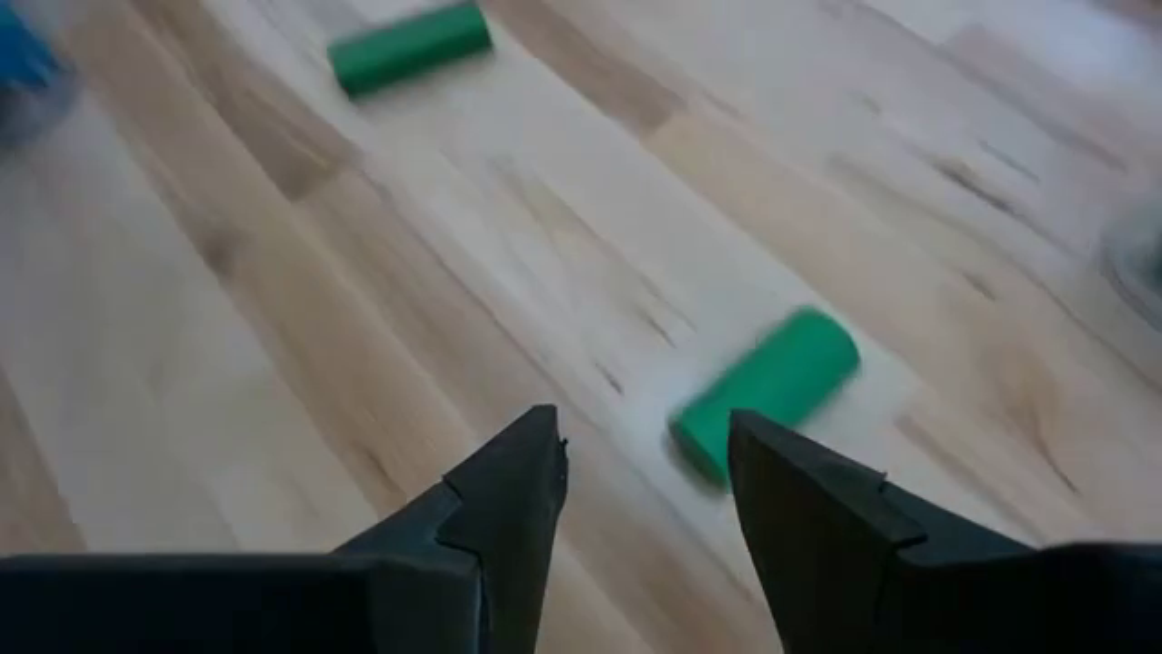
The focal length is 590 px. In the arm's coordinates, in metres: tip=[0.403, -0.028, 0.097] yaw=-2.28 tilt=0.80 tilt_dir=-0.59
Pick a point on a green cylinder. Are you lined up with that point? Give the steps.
Green cylinder: at (781, 382)
Spot straight below the gripper: (656, 508)
Error right in the picture ≈ 0.040 m
Error up in the picture ≈ 0.033 m
Picture right, in the arm's axes = (cos(yaw), sin(yaw)) = (cos(-2.28), sin(-2.28)) = (-0.651, -0.759)
Picture up, in the arm's axes = (-sin(yaw), cos(yaw)) = (0.759, -0.651)
Move = error right · picture right + error up · picture up = 0.040 · (-0.651, -0.759) + 0.033 · (0.759, -0.651) = (-0.001, -0.052) m
Target = tip + move = (0.403, -0.028) + (-0.001, -0.052) = (0.402, -0.080) m
Distance to move = √((-0.001)² + (-0.052)²) = 0.052 m
Lined up (within 0.02 m)? 0.052 ≥ 0.02, so no
